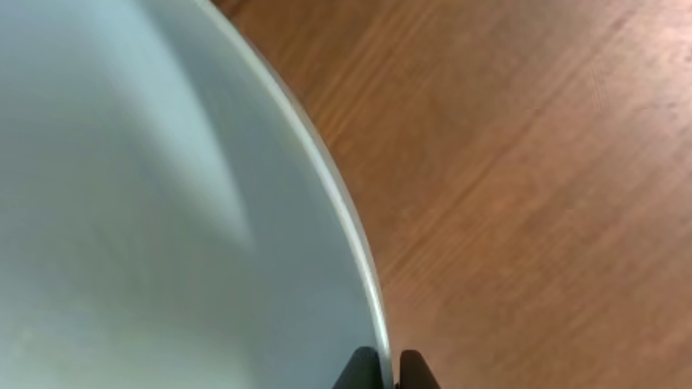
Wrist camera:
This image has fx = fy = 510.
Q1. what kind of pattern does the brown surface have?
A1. streaky wood grain

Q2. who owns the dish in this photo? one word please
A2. unknown

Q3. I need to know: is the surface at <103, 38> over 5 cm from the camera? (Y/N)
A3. Y.

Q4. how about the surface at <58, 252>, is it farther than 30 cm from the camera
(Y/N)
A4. N.

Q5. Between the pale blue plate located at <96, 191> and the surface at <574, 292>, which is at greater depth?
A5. The surface at <574, 292>.

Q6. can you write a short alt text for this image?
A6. a close-up of a pale, curved dish on a brown wooden surface, with dark gripper tips at its rim.

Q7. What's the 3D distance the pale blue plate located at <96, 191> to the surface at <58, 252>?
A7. About 1.9 cm.

